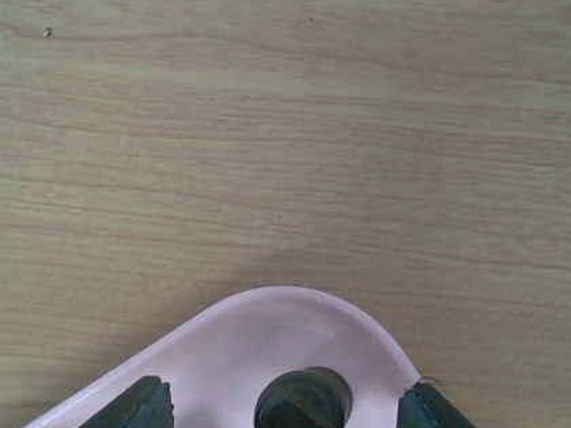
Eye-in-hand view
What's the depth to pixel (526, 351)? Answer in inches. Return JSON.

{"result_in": 5.2}

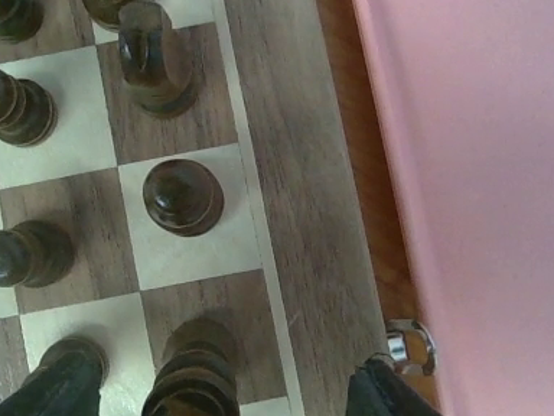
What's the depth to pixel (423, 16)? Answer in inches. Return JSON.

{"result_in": 6.5}

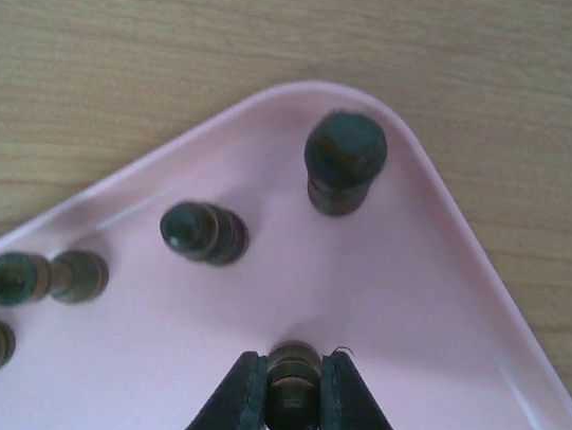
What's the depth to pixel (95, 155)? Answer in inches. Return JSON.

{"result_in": 5.4}

